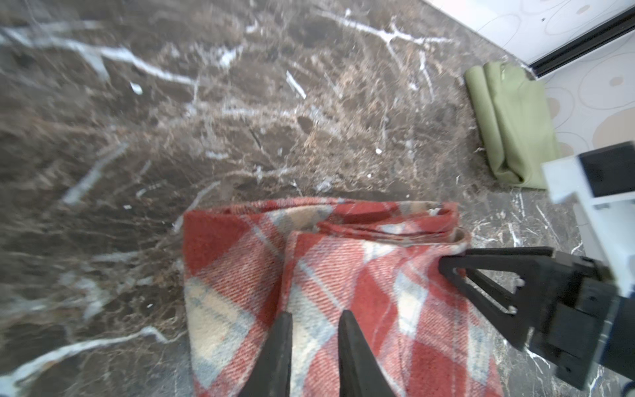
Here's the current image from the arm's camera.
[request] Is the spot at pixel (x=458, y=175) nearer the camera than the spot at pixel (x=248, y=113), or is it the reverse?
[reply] The spot at pixel (x=248, y=113).
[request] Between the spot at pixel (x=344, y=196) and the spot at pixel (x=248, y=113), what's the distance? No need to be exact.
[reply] 11 centimeters.
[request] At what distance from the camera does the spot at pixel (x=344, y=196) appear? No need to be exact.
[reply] 21 centimeters.
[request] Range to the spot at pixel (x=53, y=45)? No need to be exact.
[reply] 13 centimeters.
